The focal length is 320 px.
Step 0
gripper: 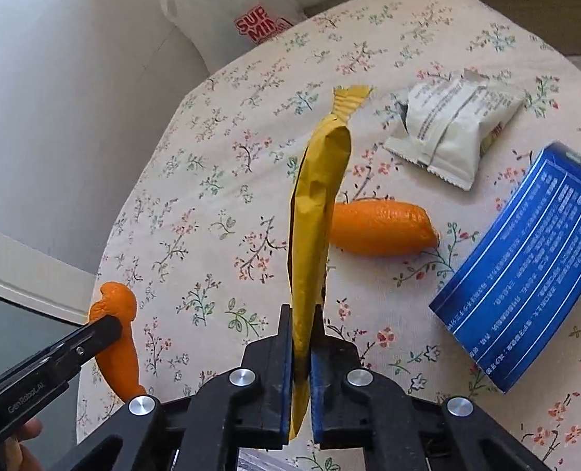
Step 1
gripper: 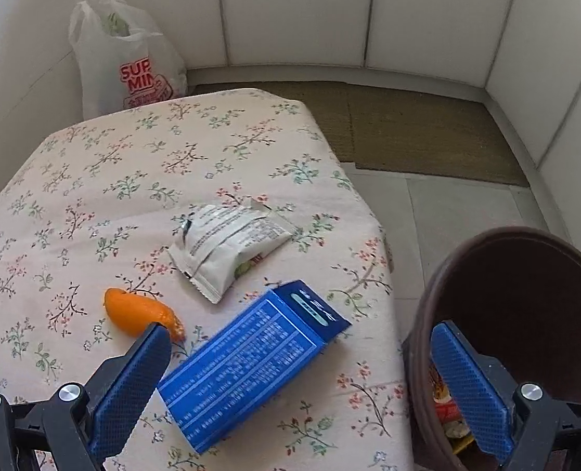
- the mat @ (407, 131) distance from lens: 31 inches
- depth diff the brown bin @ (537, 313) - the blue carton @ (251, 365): 4 inches
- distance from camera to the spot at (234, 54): 33 inches
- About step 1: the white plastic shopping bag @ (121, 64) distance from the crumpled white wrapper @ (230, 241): 27 inches
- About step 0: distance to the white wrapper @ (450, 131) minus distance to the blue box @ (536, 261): 3 inches
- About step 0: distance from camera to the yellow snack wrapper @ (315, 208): 3 inches
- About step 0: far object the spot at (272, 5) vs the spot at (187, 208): the spot at (272, 5)
